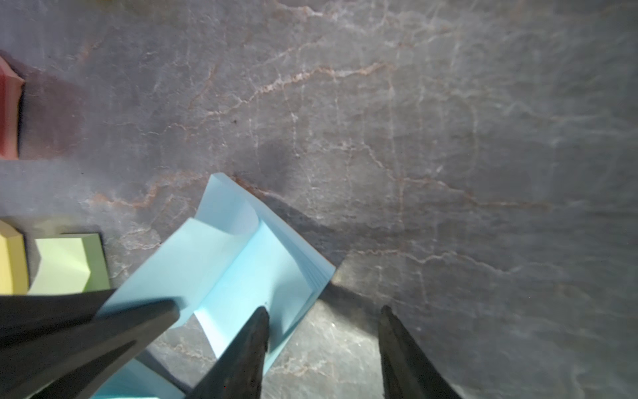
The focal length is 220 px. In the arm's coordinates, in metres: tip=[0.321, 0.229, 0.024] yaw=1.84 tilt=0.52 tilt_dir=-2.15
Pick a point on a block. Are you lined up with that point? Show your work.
Block: pixel (71, 270)
Spot straight below the gripper: (331, 304)
Offset right in the picture ≈ -0.211 m
Offset up in the picture ≈ -0.014 m (as if seen from straight overhead; perspective puts the point's pixel above the landing spot)
Picture right, in the arm's axes = (cos(yaw), sin(yaw)) = (cos(1.84), sin(1.84)) = (-0.266, 0.964)
Picture up, in the arm's axes = (-sin(yaw), cos(yaw)) = (-0.964, -0.266)
Move = offset right · picture right + offset up · picture up = -0.211 · (-0.266, 0.964) + (-0.014) · (-0.964, -0.266) = (0.070, -0.200) m
Goal = tip + move = (0.321, 0.229) + (0.070, -0.200) = (0.391, 0.029) m
Length of the move = √(0.070² + (-0.200)²) = 0.212 m
Lined up (within 0.02 m)? 0.212 ≥ 0.02, so no
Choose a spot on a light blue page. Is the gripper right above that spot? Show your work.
Light blue page: pixel (262, 280)
Spot straight below the gripper: (331, 304)
Offset right in the picture ≈ -0.036 m
Offset up in the picture ≈ 0.007 m
Picture right, in the arm's axes = (cos(yaw), sin(yaw)) = (cos(1.84), sin(1.84)) = (-0.266, 0.964)
Picture up, in the arm's axes = (-sin(yaw), cos(yaw)) = (-0.964, -0.266)
Move = offset right · picture right + offset up · picture up = -0.036 · (-0.266, 0.964) + 0.007 · (-0.964, -0.266) = (0.003, -0.037) m
Goal = tip + move = (0.321, 0.229) + (0.003, -0.037) = (0.324, 0.192) m
Length of the move = √(0.003² + (-0.037)²) = 0.037 m
Lined up (within 0.02 m)? 0.037 ≥ 0.02, so no
